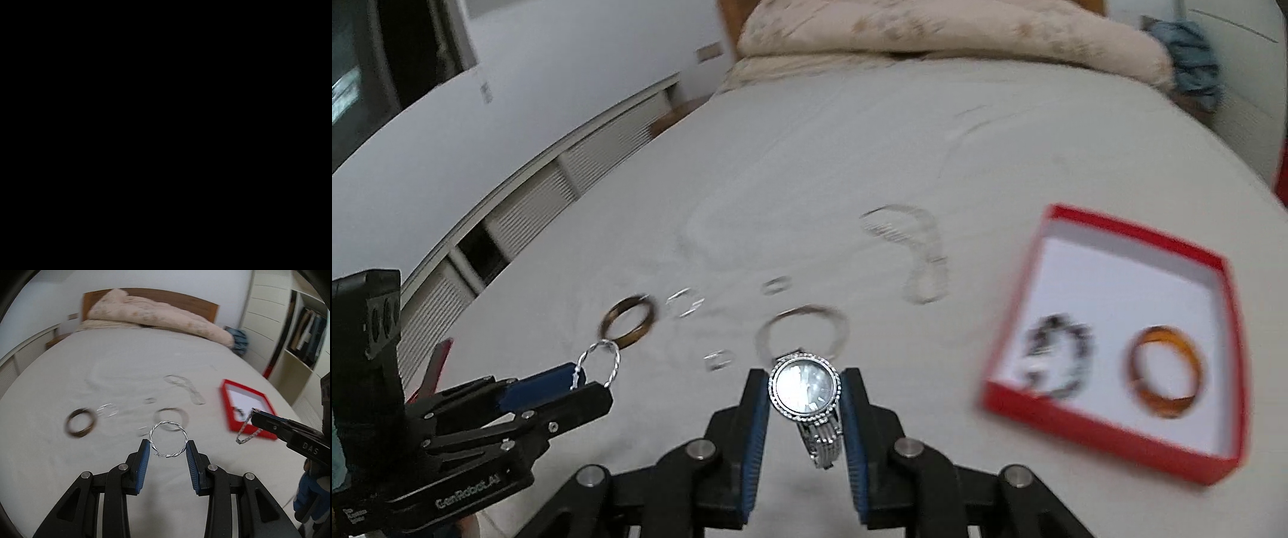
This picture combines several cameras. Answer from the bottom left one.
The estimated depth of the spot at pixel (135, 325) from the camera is ninety-nine centimetres.
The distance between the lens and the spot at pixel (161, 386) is thirty-six centimetres.
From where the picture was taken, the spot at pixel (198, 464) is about eight centimetres away.
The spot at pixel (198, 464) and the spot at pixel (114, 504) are six centimetres apart.
